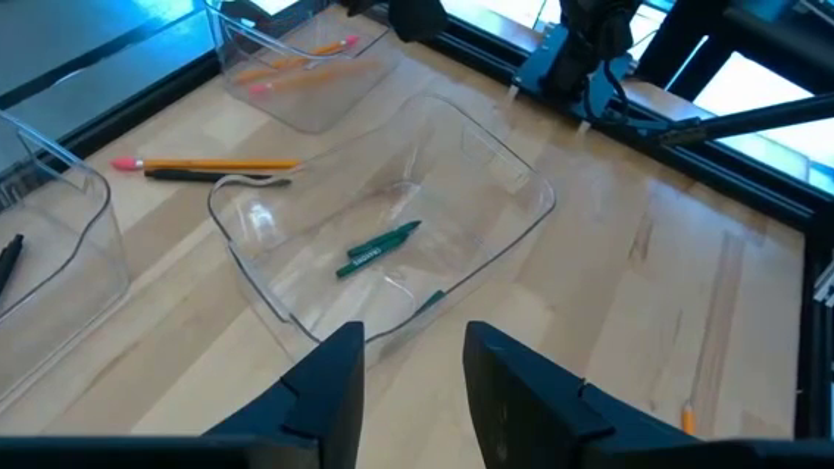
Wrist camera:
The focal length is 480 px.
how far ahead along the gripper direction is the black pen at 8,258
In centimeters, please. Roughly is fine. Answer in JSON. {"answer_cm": 29}
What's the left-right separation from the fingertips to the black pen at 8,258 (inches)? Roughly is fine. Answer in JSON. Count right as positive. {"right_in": -13}
